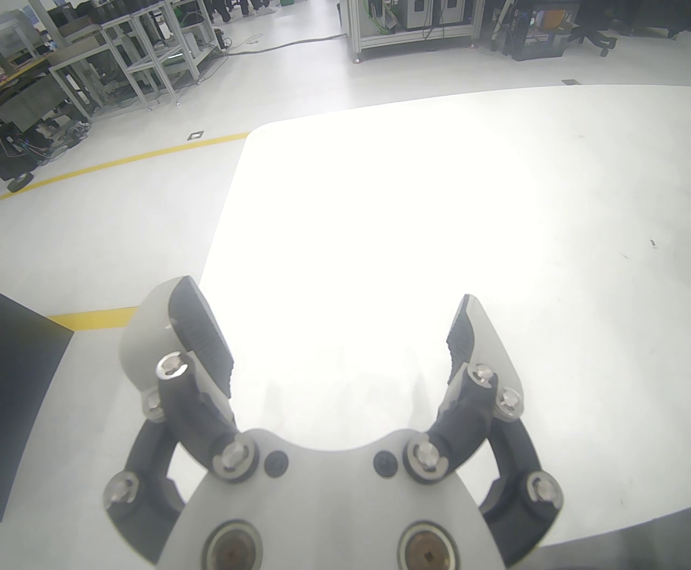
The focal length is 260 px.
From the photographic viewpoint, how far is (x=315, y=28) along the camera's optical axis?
3.735 metres

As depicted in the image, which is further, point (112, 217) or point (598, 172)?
point (112, 217)

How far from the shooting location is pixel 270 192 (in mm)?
384

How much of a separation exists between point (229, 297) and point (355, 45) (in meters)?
3.389

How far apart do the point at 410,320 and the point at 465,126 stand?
0.365 metres

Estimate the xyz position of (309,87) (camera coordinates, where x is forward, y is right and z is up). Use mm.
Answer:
(2495, -266, 1963)

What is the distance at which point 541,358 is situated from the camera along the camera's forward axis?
0.658 ft

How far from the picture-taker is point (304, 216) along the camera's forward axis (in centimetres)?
34.2

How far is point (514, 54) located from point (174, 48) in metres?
3.650

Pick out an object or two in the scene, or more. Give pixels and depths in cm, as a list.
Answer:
- cabinet [410, 22]: 234.6 cm

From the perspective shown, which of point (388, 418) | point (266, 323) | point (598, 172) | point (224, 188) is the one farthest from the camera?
point (224, 188)

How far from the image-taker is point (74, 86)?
3481 mm

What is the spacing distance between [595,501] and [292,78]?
11.707ft

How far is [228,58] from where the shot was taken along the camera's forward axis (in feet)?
11.898

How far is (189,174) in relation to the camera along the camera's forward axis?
6.395 ft

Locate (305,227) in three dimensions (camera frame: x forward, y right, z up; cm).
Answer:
(33.0, -3.9, 7.4)

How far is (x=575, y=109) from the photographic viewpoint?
0.399 metres

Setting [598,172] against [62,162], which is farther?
[62,162]
